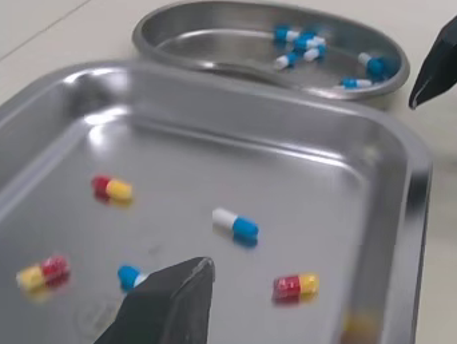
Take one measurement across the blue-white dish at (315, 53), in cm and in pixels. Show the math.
True size ≈ 17.8 cm
Opposite edges: (144, 17), (410, 73)
Size in the image = √((410 − 144)² + (73 − 17)²) = 272 px
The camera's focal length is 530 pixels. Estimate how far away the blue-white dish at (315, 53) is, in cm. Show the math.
Distance from the camera = focal length × true size / size in the image = 530 × 17.8 / 272 = 34.7 cm
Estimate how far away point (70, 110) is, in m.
0.285
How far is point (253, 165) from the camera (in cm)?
27.4
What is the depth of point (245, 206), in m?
0.251
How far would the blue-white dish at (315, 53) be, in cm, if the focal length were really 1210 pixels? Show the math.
Distance from the camera = focal length × true size / size in the image = 1210 × 17.8 / 272 = 79.2 cm
